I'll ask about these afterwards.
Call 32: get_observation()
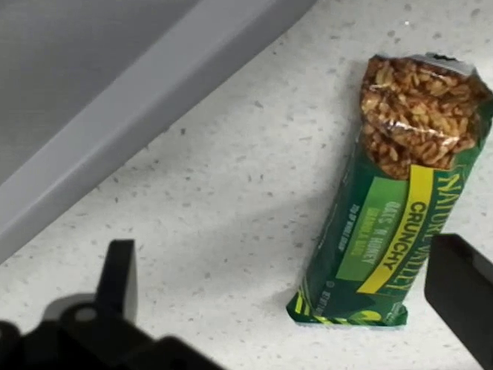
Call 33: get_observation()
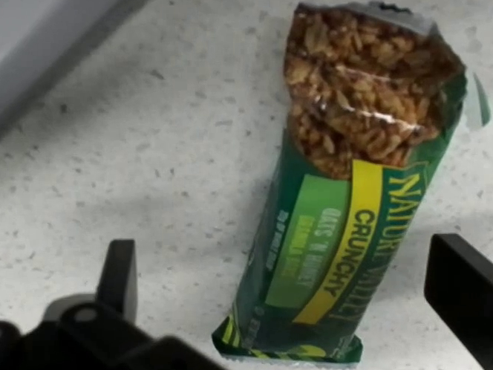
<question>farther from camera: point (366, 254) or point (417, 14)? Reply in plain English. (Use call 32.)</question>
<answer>I think point (366, 254).</answer>
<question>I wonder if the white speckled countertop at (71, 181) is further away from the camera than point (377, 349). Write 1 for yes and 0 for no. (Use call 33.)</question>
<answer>0</answer>
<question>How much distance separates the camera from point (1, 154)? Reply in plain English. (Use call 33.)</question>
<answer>It's roughly 162 millimetres from the lens.</answer>
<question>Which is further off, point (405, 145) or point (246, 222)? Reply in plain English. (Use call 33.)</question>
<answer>Point (246, 222) is more distant.</answer>
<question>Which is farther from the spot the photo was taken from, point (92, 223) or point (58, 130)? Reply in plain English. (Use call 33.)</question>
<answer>Point (92, 223) is the farther one.</answer>
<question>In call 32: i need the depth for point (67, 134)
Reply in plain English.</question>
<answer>Around 196 millimetres.</answer>
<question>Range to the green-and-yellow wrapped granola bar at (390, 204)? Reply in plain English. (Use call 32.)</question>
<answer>Maybe 208 millimetres.</answer>
